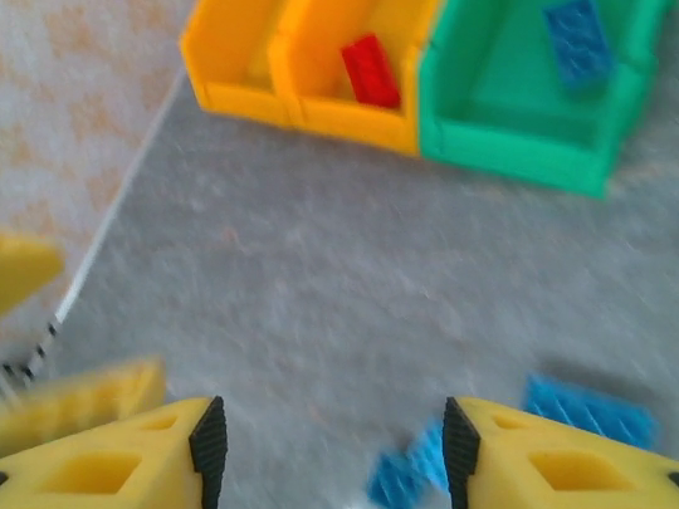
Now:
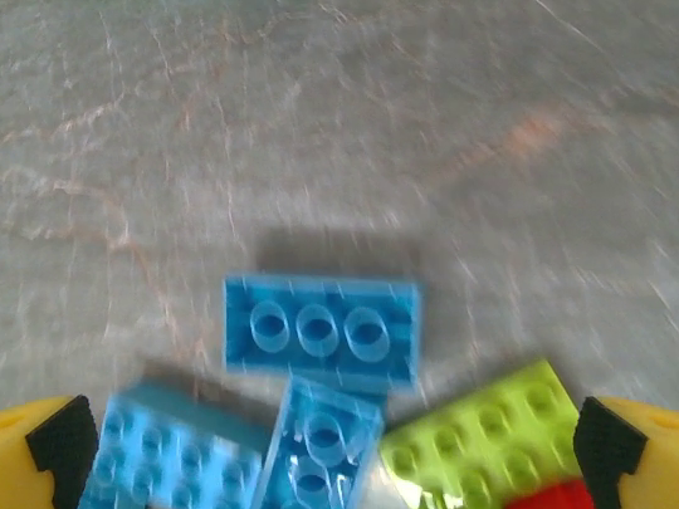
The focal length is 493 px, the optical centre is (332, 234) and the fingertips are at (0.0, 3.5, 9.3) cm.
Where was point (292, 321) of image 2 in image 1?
[563, 408]
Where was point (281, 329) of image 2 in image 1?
[557, 412]
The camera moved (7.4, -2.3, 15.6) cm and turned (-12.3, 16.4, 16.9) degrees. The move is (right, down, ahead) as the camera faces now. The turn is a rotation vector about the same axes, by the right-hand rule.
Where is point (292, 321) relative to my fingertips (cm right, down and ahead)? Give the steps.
Same point in image 1: (563, 408)
Lens distortion: small
Without the rotation = (563, 408) rotated by (12.3, -16.4, -16.9) degrees = (424, 241)
Parallax in x = 424 - 292 = 132 px
Pixels from centre = 424 - 332 = 92 px
Depth = (focal length * move right - pixels from centre * move ahead) / parallax = (493 * 7.4 - 92 * 15.6) / 132 = (3648.2 - 1435.2) / 132 = 2213 / 132 = 16.8 cm
Right of the camera = (x - centre x) * depth / focal length = (292 - 332) * 16.8 / 493 = -1.4 cm
Down from the camera = (y - centre y) * depth / focal length = (321 - 234) * 16.8 / 493 = 3.0 cm
Offset = (right, down, depth) - fingertips = (-1.4, 3.0, 16.8) - (0.0, 3.5, 9.3) = (-1.4, -0.5, 7.5) cm
Is that point where the fingertips would close? no
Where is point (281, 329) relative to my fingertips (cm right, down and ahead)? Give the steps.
Same point in image 1: (557, 412)
Lens distortion: small
Without the rotation = (557, 412) rotated by (12.3, -16.4, -16.9) degrees = (420, 246)
Parallax in x = 420 - 281 = 139 px
Pixels from centre = 420 - 332 = 88 px
Depth = (focal length * move right - pixels from centre * move ahead) / parallax = (493 * 7.4 - 88 * 15.6) / 139 = (3648.2 - 1372.8) / 139 = 2275.4 / 139 = 16.4 cm
Right of the camera = (x - centre x) * depth / focal length = (281 - 332) * 16.4 / 493 = -1.7 cm
Down from the camera = (y - centre y) * depth / focal length = (329 - 234) * 16.4 / 493 = 3.2 cm
Offset = (right, down, depth) - fingertips = (-1.7, 3.2, 16.4) - (0.0, 3.5, 9.3) = (-1.7, -0.3, 7.1) cm
Is that point where the fingertips would close? no
